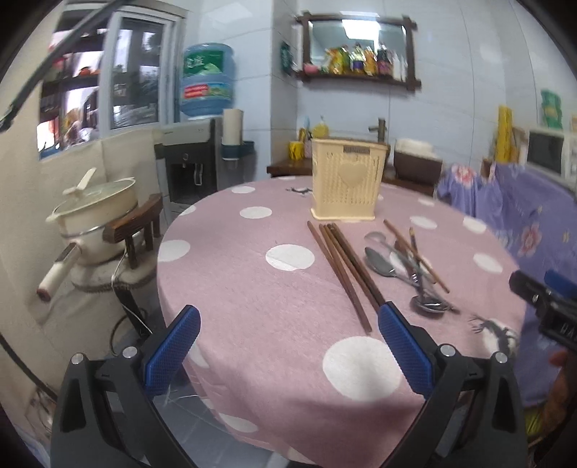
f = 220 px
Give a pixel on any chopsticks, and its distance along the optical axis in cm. [339, 268], 28.5 centimetres
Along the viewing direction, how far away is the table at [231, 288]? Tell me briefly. Looks like 25.1 centimetres.
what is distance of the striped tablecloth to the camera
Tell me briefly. I can't find the striped tablecloth in this picture.
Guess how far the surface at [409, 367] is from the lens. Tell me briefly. The surface at [409, 367] sits about 7.0 centimetres away.
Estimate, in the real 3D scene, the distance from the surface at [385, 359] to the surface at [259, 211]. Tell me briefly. Best guess: 38.8 centimetres.
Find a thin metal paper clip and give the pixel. I can't tell, because I don't see any thin metal paper clip.
